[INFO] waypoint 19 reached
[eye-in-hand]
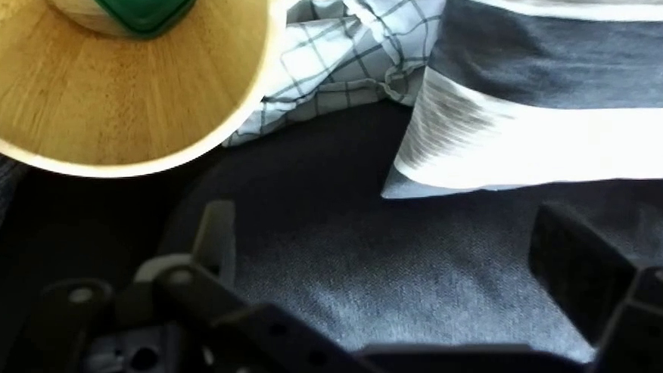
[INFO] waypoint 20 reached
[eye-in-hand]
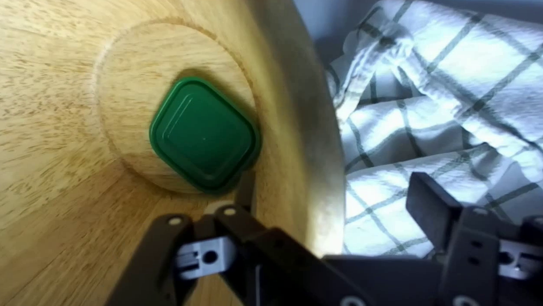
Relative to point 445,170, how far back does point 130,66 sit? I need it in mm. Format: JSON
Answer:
{"estimate_mm": 73}
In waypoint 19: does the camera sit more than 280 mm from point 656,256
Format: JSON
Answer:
{"estimate": true}
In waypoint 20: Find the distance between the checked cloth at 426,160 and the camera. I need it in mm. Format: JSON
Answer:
{"estimate_mm": 215}
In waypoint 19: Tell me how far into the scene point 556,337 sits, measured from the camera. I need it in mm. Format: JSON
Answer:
{"estimate_mm": 582}
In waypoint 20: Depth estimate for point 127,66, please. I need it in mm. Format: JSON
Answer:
{"estimate_mm": 281}
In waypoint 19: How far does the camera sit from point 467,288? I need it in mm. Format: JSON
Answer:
{"estimate_mm": 555}
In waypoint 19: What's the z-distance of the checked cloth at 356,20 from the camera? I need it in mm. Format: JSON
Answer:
{"estimate_mm": 552}
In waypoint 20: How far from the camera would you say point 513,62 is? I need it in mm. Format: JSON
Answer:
{"estimate_mm": 188}
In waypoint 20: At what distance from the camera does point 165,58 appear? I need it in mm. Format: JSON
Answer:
{"estimate_mm": 270}
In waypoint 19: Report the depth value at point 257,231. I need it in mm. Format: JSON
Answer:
{"estimate_mm": 566}
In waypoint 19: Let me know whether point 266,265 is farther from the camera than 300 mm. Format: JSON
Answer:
{"estimate": true}
